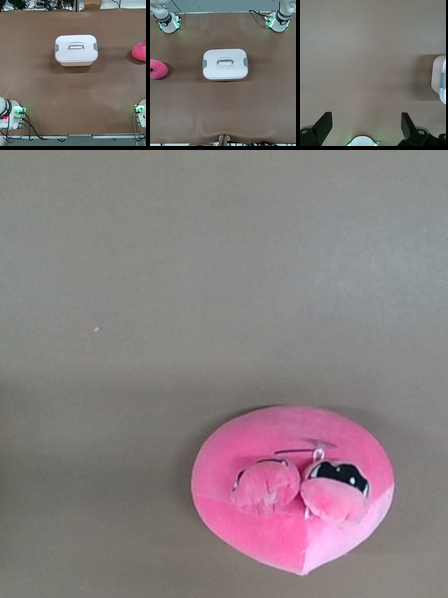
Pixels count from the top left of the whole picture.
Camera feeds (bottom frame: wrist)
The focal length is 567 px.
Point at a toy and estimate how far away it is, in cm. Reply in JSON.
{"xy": [295, 487], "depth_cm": 44.1}
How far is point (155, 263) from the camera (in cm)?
57.4
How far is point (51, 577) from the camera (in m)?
0.649
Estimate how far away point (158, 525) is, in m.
0.630
